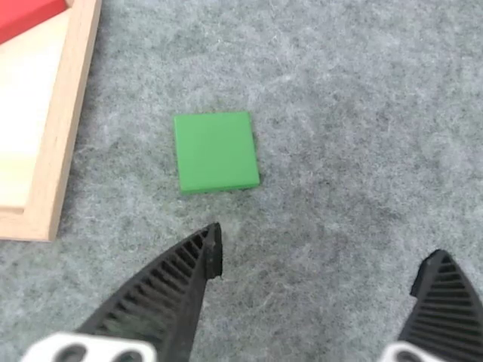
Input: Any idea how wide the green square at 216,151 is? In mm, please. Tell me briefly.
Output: To grasp the green square at 216,151, the gripper must open about 36mm.
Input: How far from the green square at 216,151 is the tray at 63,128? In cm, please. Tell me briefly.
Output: The distance of the tray at 63,128 from the green square at 216,151 is about 7cm.
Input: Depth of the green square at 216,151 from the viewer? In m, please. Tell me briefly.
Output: From the lens, the green square at 216,151 is about 0.16m away.
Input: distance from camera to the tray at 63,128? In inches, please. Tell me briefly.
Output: The tray at 63,128 is at a depth of 6in.
